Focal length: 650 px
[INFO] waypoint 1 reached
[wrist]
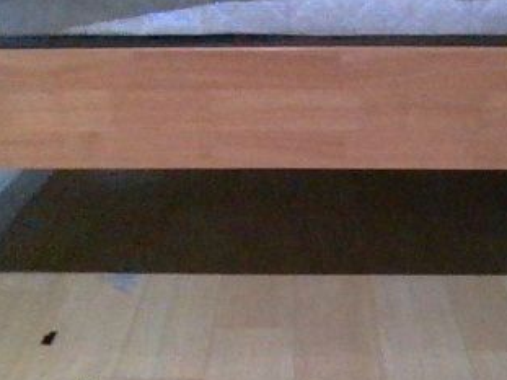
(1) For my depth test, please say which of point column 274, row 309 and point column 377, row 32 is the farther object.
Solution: Point column 274, row 309
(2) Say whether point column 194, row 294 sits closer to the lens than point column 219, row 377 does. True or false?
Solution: False
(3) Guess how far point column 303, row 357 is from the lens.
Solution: 896 mm
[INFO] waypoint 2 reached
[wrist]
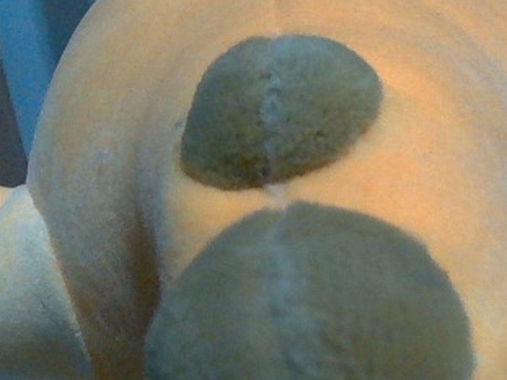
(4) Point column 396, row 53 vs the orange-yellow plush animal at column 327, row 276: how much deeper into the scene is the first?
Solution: 28 mm
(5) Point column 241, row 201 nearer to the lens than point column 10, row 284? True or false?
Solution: True
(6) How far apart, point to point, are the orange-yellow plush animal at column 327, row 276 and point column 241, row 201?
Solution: 14 mm
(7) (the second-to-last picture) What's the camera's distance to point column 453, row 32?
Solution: 850 mm
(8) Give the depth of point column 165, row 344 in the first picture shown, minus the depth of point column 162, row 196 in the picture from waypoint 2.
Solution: 864 mm
